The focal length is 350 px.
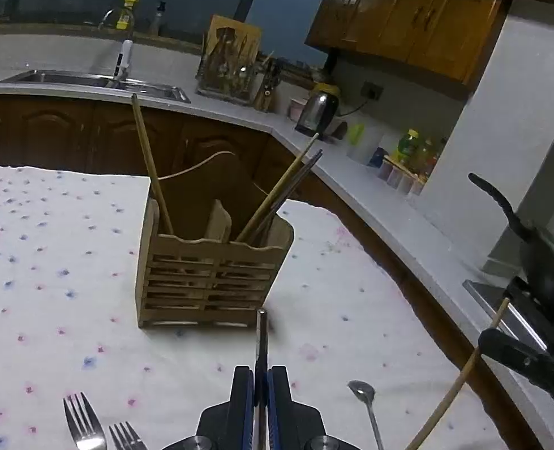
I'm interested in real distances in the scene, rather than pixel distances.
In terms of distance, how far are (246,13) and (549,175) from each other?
1.73 meters

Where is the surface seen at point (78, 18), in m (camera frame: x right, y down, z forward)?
(-0.989, -1.140, 1.382)

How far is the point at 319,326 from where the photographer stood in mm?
465

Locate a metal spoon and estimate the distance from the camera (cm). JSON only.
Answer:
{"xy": [367, 397], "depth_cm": 37.2}

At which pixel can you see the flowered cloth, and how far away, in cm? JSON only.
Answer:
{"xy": [1, 297], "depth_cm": 29.5}

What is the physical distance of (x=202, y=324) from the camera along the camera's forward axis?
388 mm

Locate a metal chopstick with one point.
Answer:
(262, 342)

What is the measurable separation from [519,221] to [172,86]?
160.2 cm

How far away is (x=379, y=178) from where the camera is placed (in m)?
1.32

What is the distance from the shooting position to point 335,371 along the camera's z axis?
0.40m

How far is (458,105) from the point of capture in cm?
126.6

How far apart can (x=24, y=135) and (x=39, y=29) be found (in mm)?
724

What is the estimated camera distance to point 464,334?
557mm

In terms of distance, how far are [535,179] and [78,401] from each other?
1059 millimetres

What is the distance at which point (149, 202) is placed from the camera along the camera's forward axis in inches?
13.10

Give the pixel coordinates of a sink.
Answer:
(97, 79)

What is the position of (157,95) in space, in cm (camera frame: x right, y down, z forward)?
(-48.9, -56.6, 135.6)

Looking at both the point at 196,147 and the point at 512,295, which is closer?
the point at 512,295

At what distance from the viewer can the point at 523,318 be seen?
64.5 centimetres

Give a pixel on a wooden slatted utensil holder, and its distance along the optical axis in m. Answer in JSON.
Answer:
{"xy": [207, 277], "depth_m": 0.352}

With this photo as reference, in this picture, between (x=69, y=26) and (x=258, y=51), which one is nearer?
(x=69, y=26)

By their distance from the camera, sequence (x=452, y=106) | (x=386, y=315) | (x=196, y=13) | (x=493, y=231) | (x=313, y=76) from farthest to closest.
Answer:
(x=313, y=76) > (x=196, y=13) > (x=452, y=106) > (x=493, y=231) > (x=386, y=315)
